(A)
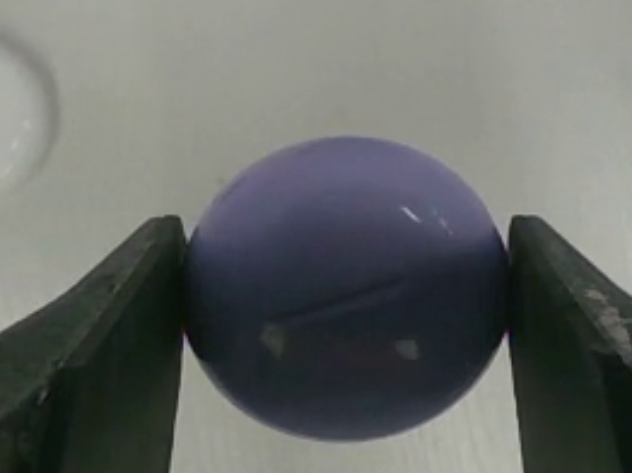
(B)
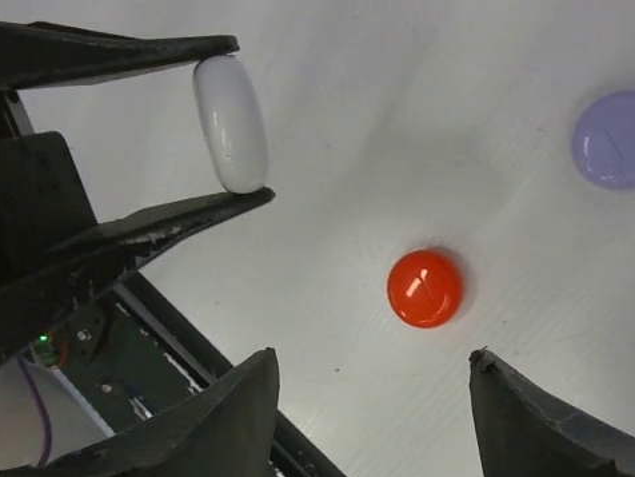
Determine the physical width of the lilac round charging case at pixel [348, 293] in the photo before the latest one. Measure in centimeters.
4.5 centimetres
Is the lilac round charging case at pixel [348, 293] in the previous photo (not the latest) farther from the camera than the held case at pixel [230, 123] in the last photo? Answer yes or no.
no
